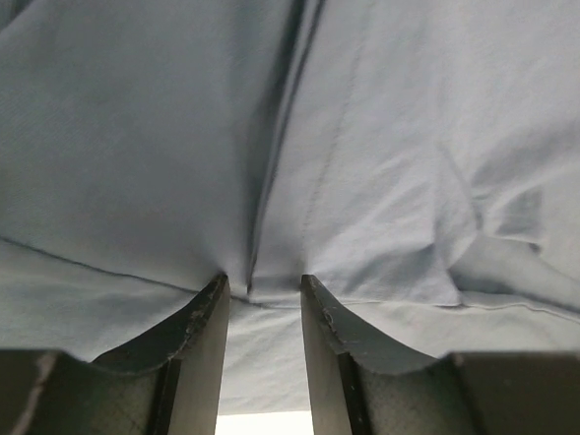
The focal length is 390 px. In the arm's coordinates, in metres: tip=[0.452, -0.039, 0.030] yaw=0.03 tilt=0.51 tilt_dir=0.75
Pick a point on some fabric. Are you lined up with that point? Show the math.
Fabric: pixel (381, 148)
Where the gripper would land: (255, 272)
Error right in the image ≈ 0.051 m
Error up in the image ≈ 0.045 m
Image right, in the arm's axes = (cos(yaw), sin(yaw)) = (cos(0.03), sin(0.03)) = (1.000, 0.030)
Image up, in the arm's axes = (-sin(yaw), cos(yaw)) = (-0.030, 1.000)
Move = error right × image right + error up × image up = 0.051 × (1.000, 0.030) + 0.045 × (-0.030, 1.000) = (0.050, 0.047) m
Target = tip + move = (0.452, -0.039) + (0.050, 0.047) = (0.502, 0.008) m
Distance to move = √(0.050² + 0.047²) = 0.069 m
Lined up (within 0.02 m)? 0.069 ≥ 0.02, so no
